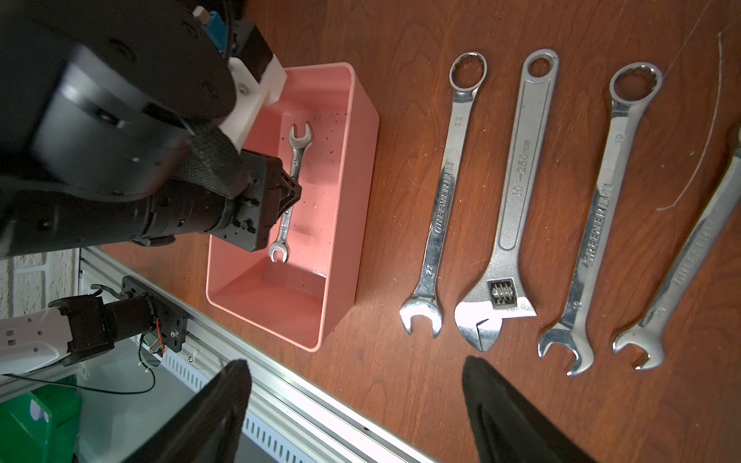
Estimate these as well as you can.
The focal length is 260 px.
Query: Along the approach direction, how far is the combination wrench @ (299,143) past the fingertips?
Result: 260 millimeters
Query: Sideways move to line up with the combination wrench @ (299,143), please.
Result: 79 millimeters to the left
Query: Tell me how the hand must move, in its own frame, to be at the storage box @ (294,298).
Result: 87 millimeters to the left, 128 millimeters down, 191 millimeters forward
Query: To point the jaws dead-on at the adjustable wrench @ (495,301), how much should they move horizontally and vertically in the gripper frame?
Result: 118 millimeters to the right, 71 millimeters down
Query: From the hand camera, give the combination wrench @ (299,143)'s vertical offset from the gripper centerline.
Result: 34 millimeters up
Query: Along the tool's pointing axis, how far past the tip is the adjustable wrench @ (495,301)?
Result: 121 millimeters
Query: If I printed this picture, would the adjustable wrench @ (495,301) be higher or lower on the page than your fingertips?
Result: higher
